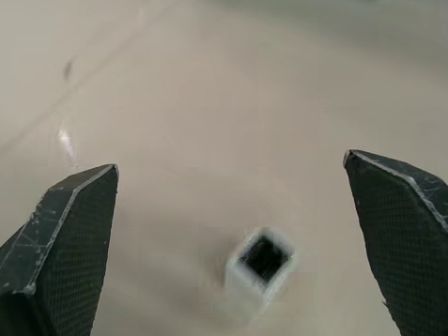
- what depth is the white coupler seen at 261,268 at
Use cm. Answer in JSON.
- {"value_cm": 12.5}
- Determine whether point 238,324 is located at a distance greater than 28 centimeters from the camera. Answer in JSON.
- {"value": false}
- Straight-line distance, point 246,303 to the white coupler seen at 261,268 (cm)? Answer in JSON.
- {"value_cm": 1.8}
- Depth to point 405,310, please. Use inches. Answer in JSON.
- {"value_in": 3.1}
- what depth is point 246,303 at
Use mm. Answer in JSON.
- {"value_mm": 133}
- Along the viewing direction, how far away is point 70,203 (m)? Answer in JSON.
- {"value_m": 0.070}
